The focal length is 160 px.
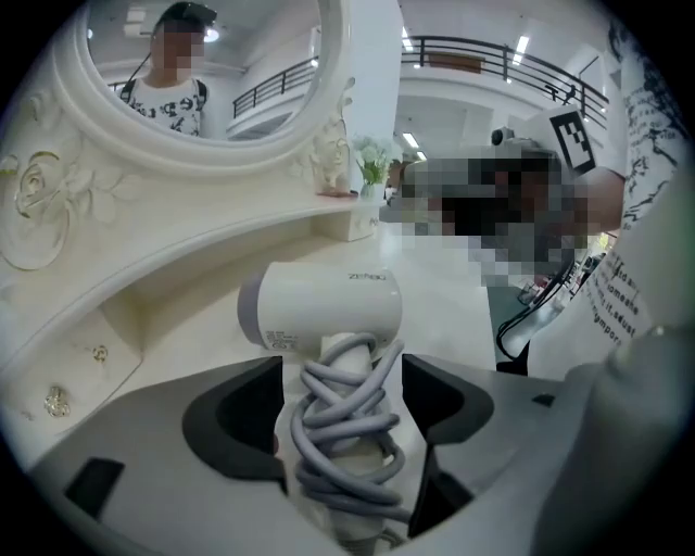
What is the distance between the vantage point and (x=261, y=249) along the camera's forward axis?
29.7 centimetres

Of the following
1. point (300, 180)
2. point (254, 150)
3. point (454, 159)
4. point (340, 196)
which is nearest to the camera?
point (454, 159)

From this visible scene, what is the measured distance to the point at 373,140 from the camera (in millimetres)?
380

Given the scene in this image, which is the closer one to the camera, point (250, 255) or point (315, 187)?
point (250, 255)

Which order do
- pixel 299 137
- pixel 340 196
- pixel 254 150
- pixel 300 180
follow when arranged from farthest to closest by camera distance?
pixel 340 196
pixel 300 180
pixel 299 137
pixel 254 150

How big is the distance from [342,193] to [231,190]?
0.246m

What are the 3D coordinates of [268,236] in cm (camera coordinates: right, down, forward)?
(-15.7, -8.2, 30.2)

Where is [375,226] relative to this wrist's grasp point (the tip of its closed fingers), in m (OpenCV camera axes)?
(0.067, -0.193, 0.324)

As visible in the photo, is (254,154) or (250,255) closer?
(254,154)

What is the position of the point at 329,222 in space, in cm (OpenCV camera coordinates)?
(-4.2, -12.8, 36.7)

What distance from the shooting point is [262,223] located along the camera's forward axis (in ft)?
0.540

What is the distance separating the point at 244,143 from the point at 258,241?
0.559ft

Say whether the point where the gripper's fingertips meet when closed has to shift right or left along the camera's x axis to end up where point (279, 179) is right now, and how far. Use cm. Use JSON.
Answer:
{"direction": "left", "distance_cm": 13.5}

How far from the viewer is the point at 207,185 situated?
163mm

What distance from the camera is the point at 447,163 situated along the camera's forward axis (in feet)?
0.330

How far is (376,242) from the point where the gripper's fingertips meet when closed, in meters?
0.342

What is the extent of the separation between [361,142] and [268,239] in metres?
0.377

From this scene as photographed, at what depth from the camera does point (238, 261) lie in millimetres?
256

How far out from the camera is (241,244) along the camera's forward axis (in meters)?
0.260

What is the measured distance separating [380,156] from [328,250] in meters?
0.317

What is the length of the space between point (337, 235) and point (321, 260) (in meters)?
0.104

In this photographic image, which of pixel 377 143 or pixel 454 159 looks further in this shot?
pixel 377 143

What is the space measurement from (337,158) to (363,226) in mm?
179

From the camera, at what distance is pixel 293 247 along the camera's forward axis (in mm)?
327

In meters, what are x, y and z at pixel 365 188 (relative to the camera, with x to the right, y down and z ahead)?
(0.059, -0.299, 0.509)

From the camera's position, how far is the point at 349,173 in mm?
437
